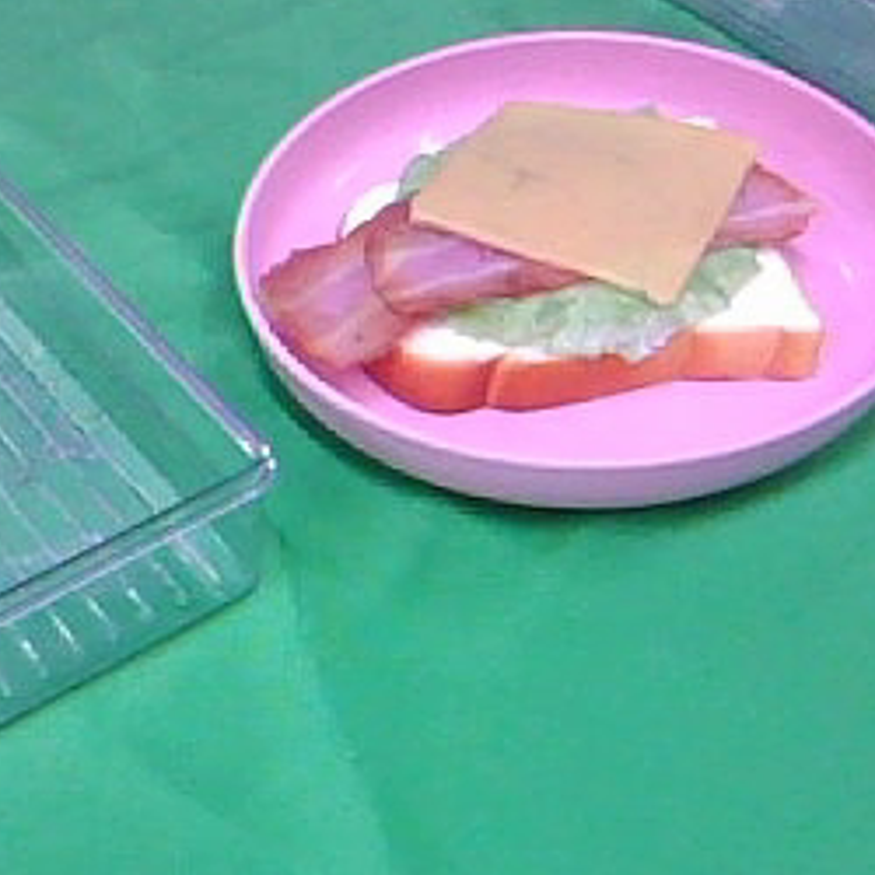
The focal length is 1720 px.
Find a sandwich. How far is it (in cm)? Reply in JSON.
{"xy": [579, 253], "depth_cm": 50.8}
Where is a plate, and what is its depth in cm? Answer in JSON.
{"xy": [680, 439], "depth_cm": 50.0}
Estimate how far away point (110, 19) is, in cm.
67.8
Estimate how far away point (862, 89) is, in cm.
60.2
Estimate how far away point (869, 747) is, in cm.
43.3
